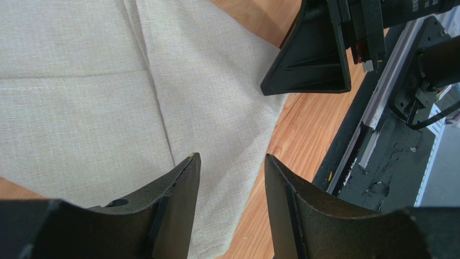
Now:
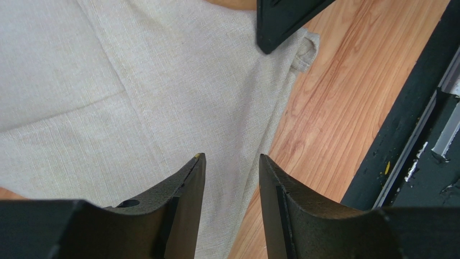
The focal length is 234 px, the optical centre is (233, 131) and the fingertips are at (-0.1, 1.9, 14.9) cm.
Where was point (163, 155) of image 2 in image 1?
[165, 143]
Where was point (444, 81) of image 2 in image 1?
[364, 118]
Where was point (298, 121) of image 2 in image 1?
[278, 130]
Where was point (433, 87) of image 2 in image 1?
[357, 121]
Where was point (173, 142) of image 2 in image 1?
[178, 133]
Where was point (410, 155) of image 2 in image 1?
[345, 166]
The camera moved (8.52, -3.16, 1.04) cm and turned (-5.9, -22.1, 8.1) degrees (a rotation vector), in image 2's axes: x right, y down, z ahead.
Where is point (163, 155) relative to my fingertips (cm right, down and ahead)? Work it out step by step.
In image 1: (165, 143)
Lens distortion: small
With the camera's turn undone = (165, 143) rotated by (5.9, 22.1, -8.1) degrees = (258, 121)
Parallax in x = 258 - 163 = 95 px
Pixels from centre = 258 - 233 = 25 px
Depth = (focal length * move right - pixels from centre * move ahead) / parallax = (234 * 8.52 - 25 * 1.04) / 95 = (1993.68 - 26) / 95 = 1967.68 / 95 = 20.7 cm
Right of the camera = (x - centre x) * depth / focal length = (163 - 233) * 20.7 / 234 = -6.2 cm
Down from the camera = (y - centre y) * depth / focal length = (155 - 131) * 20.7 / 234 = 2.1 cm
Offset = (right, down, depth) - fingertips = (-6.2, 2.1, 20.7) - (-0.1, 1.9, 14.9) = (-6.1, 0.2, 5.8) cm
Between the fingers? no
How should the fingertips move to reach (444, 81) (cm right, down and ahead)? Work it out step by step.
In image 1: (364, 118)
Lens distortion: small
With the camera's turn undone = (364, 118) rotated by (5.9, 22.1, -8.1) degrees = (523, 49)
Parallax in x = 523 - 444 = 79 px
Pixels from centre = 523 - 233 = 290 px
Depth = (focal length * move right - pixels from centre * move ahead) / parallax = (234 * 8.52 - 290 * 1.04) / 79 = (1993.68 - 301.6) / 79 = 1692.08 / 79 = 21.4 cm
Right of the camera ≈ 19.6 cm
Down from the camera ≈ -4.6 cm
Offset = (right, down, depth) - fingertips = (19.6, -4.6, 21.4) - (-0.1, 1.9, 14.9) = (19.7, -6.5, 6.5) cm
Between the fingers? no
